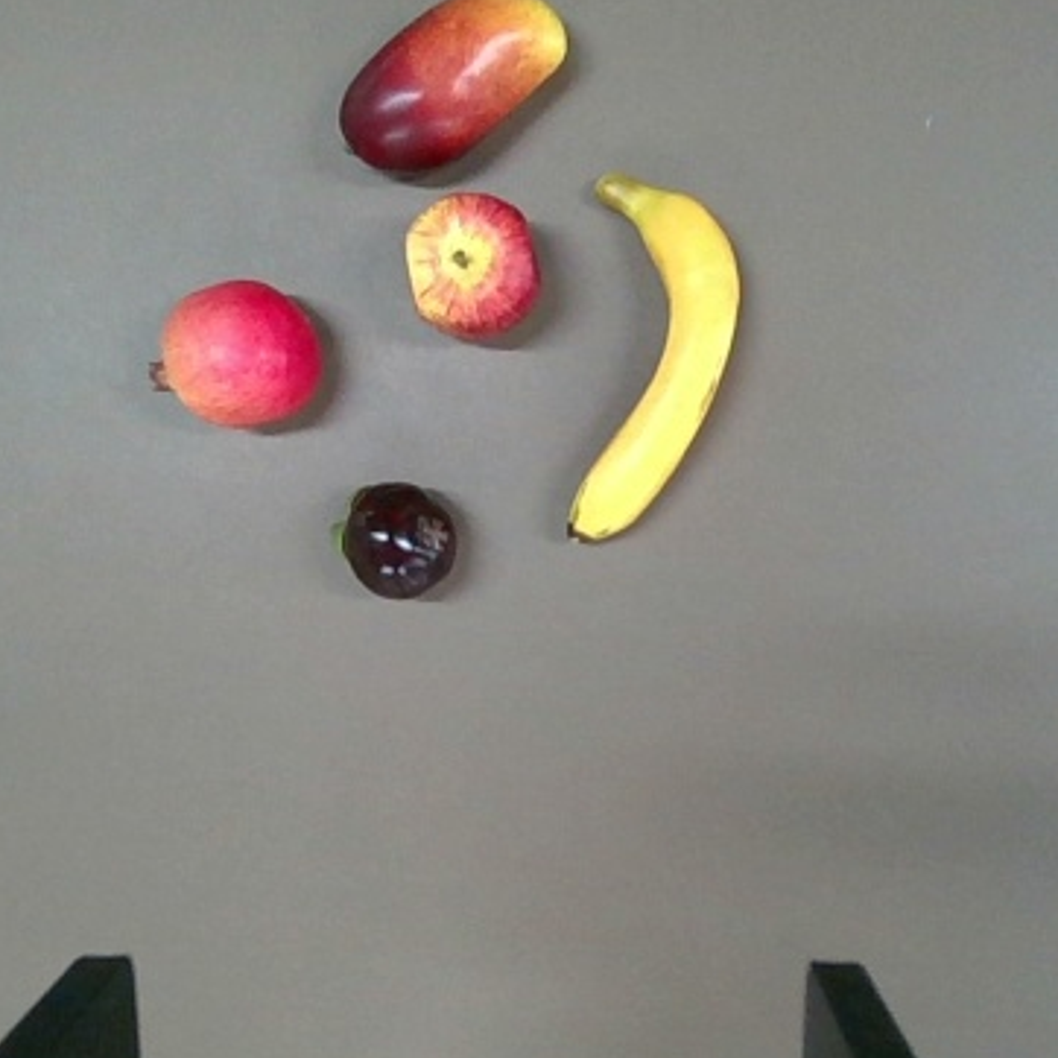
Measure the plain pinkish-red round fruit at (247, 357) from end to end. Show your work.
Physical span ≈ 7.8 cm
Opposite edges: (171, 319), (315, 391)
Span in pixels = √((315 - 171)² + (391 - 319)²) = 161 px
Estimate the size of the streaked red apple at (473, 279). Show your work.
Physical span ≈ 7.0 cm
Opposite edges: (473, 194), (473, 340)
Span in pixels = 340 - 194 = 146 px
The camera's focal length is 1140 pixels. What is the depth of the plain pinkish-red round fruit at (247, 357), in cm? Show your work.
Distance from the camera = focal length × physical span / span in pixels = 1140 × 7.8 / 161 = 55.2 cm
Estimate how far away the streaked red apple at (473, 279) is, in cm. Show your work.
Distance from the camera = focal length × physical span / span in pixels = 1140 × 7.0 / 146 = 54.7 cm
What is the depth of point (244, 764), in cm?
65.0
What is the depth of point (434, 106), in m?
0.553
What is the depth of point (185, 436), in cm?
63.3
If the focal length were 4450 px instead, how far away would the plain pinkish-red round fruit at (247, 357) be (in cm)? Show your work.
Distance from the camera = focal length × physical span / span in pixels = 4450 × 7.8 / 161 = 215.6 cm
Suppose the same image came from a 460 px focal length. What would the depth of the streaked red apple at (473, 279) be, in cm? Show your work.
Distance from the camera = focal length × physical span / span in pixels = 460 × 7.0 / 146 = 22.1 cm
